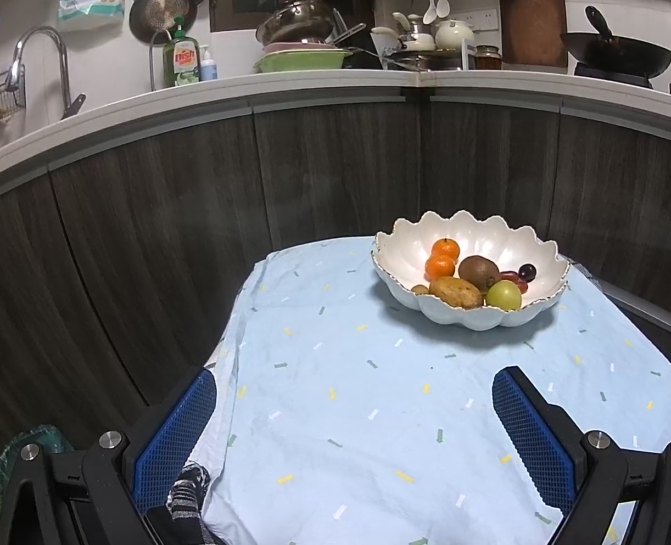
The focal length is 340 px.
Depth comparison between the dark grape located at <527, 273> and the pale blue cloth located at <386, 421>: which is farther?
The farther one is the dark grape.
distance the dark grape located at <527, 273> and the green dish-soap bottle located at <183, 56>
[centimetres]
It comes to 103.1 cm.
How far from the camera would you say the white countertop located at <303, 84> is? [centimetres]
57.9 cm from the camera.
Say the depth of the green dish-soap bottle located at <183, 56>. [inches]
Around 30.5 in.
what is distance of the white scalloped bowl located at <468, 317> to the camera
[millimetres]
The camera is 341 mm from the white scalloped bowl located at <468, 317>.
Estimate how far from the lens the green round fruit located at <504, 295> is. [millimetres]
Roughly 372 mm.
